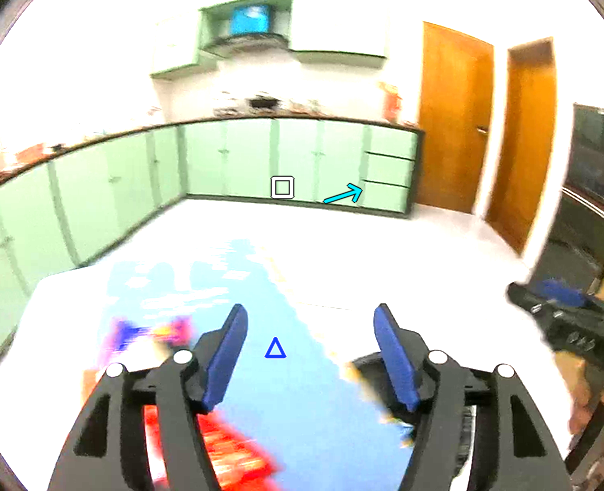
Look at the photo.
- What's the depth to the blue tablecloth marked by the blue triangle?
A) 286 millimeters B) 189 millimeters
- A) 286 millimeters
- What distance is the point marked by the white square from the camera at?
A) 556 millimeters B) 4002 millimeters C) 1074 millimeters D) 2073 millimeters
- D) 2073 millimeters
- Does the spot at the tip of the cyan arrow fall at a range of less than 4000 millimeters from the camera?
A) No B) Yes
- B) Yes
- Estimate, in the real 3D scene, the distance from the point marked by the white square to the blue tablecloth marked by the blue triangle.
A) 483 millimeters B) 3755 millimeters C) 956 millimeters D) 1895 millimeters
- D) 1895 millimeters
